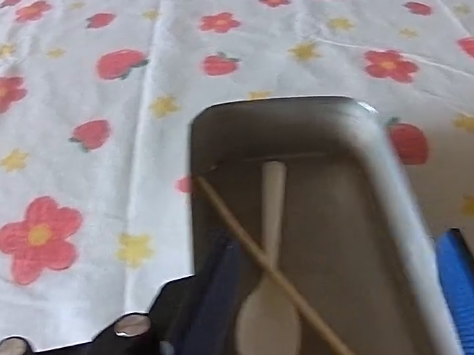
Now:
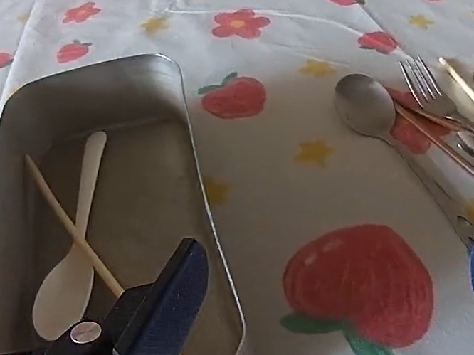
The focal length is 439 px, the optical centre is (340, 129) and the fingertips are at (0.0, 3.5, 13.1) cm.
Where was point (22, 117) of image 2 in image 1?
[203, 139]
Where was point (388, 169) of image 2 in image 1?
out of view
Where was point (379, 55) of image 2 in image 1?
out of view
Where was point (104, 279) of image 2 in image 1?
[305, 314]
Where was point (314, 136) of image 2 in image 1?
out of view
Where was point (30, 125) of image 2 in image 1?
[207, 147]
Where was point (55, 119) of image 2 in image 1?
[229, 143]
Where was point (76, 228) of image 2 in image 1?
[267, 259]
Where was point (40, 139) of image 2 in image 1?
[208, 159]
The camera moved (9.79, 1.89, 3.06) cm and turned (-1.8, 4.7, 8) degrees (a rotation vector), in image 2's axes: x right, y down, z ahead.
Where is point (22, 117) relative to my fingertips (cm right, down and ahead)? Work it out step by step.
In image 1: (203, 139)
Lens distortion: too large to triangulate
Estimated depth ~ 22.8 cm
Right of the camera ~ -20.5 cm
Down from the camera ~ -0.8 cm
Offset = (right, down, depth) - fingertips = (-20.5, -0.8, 22.8) - (0.0, 3.5, 13.1) = (-20.5, -4.3, 9.7) cm
Is that point where the fingertips would close? no
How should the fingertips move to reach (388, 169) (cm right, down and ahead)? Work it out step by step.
In image 1: out of view, so can't triangulate
Estimated depth ~ 28.1 cm
Right of the camera = (x - centre x) * depth / focal length = (388 - 340) * 28.1 / 439 = 3.1 cm
Down from the camera = (y - centre y) * depth / focal length = (169 - 129) * 28.1 / 439 = 2.6 cm
Offset = (right, down, depth) - fingertips = (3.1, 2.6, 28.1) - (0.0, 3.5, 13.1) = (3.1, -0.9, 15.0) cm
Is that point where the fingertips would close? no
